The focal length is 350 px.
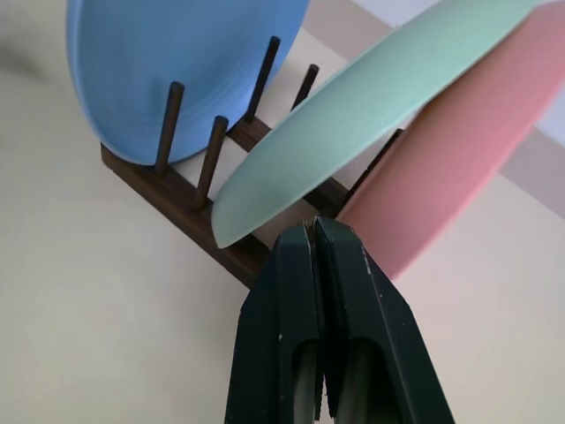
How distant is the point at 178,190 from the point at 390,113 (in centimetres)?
17.7

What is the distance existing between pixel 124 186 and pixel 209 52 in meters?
0.12

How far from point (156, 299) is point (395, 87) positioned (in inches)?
7.51

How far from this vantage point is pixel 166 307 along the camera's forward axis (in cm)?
22.4

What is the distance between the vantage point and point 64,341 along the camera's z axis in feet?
0.63

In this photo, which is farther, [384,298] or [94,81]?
[94,81]

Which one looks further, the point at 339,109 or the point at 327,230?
the point at 339,109

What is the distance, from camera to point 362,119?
10.6 centimetres

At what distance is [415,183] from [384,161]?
0.02 metres

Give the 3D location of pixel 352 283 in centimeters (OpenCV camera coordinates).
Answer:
(1.4, 1.3, 6.5)

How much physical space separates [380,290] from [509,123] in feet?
0.24

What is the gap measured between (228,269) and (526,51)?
206mm

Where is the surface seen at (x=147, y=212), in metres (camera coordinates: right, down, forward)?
(-0.099, 0.001, 0.264)

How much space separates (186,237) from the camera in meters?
0.26

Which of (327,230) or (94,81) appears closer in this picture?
(327,230)

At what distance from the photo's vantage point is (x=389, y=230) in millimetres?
115

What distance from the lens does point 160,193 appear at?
0.794 ft

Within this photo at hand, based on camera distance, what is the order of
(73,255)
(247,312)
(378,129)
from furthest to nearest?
(73,255), (378,129), (247,312)

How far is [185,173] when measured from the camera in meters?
0.27

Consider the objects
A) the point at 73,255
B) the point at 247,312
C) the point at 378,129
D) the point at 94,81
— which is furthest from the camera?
the point at 73,255

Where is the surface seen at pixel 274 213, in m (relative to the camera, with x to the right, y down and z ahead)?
(-0.001, 0.001, 0.125)

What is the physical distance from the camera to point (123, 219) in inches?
9.98

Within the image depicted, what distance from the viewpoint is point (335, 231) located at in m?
0.08
